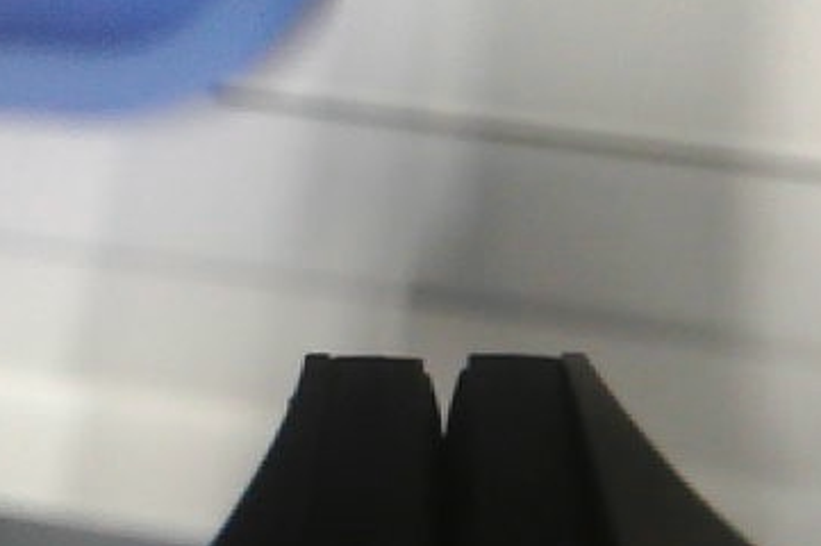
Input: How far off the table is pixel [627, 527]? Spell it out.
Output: Twelve centimetres
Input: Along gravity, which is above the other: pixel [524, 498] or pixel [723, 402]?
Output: Pixel [524, 498]
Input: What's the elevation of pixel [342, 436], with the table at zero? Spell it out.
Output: Eleven centimetres
